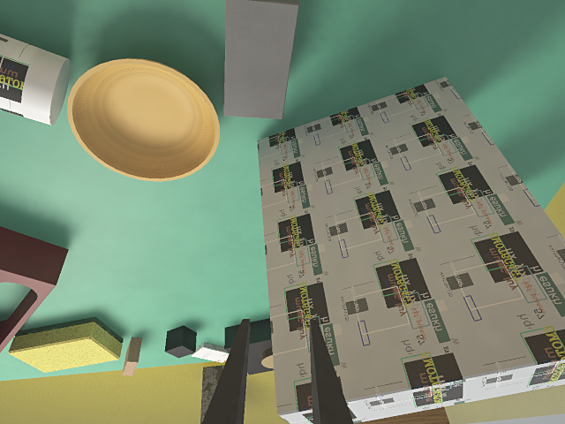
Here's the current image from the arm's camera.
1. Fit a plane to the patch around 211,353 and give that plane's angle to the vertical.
88°
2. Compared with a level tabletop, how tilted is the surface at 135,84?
1°
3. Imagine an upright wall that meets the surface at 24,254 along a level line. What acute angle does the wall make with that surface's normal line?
90°
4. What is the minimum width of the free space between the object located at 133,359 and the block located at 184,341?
0.040 m
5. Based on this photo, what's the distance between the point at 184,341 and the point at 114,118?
0.340 m
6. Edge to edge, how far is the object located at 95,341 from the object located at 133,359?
0.009 m
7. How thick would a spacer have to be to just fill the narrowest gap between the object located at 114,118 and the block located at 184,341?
0.292 m
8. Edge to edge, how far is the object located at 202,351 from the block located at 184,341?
0.030 m
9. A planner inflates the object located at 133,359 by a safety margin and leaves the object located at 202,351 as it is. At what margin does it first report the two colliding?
0.077 m
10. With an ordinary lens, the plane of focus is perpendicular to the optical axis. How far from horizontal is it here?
48°
